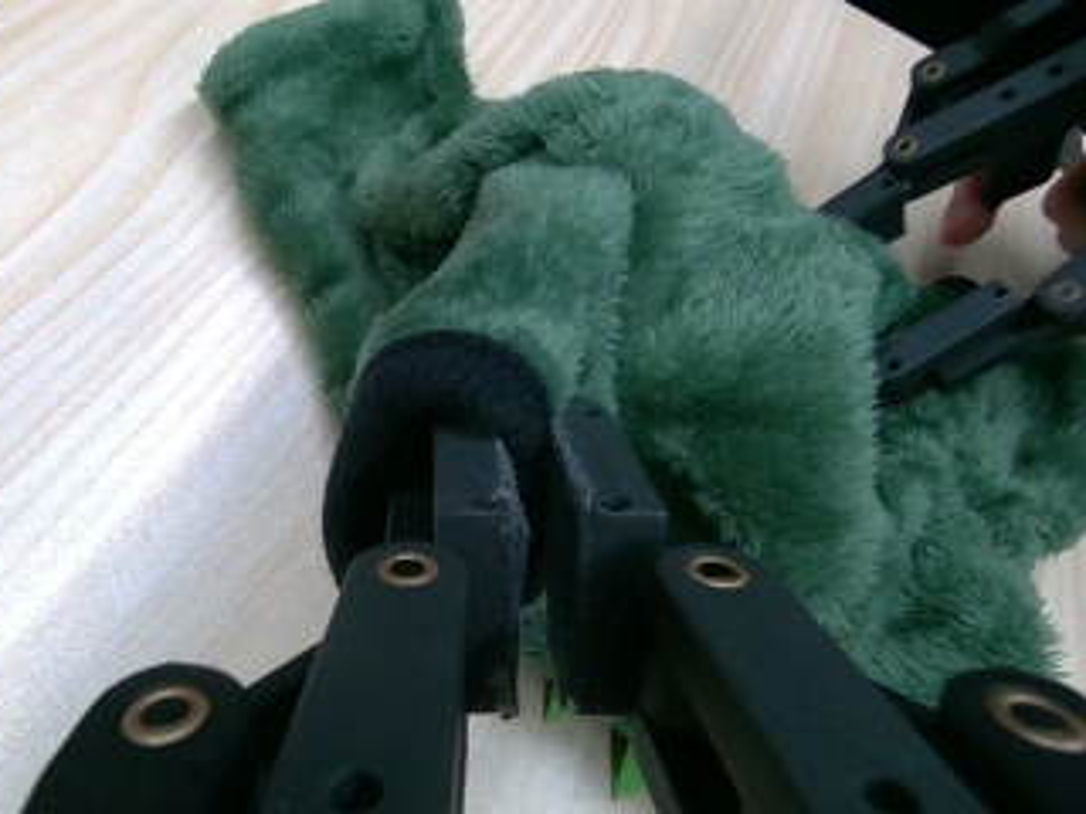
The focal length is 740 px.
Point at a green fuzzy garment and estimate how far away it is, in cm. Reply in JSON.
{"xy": [568, 218], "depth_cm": 11.4}
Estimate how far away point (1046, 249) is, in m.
0.28
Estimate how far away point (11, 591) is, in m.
0.14
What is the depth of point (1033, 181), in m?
0.21
